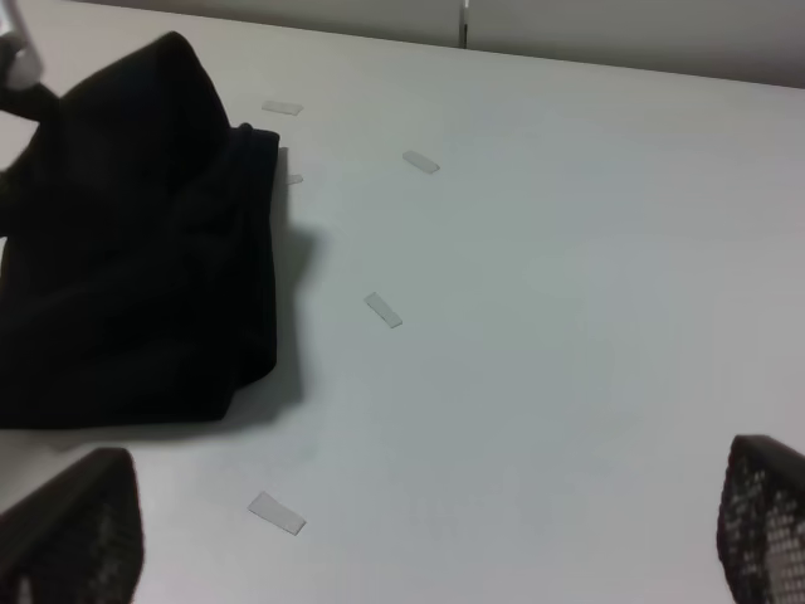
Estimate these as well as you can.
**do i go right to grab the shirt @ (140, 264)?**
no

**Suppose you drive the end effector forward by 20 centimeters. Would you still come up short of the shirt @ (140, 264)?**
yes

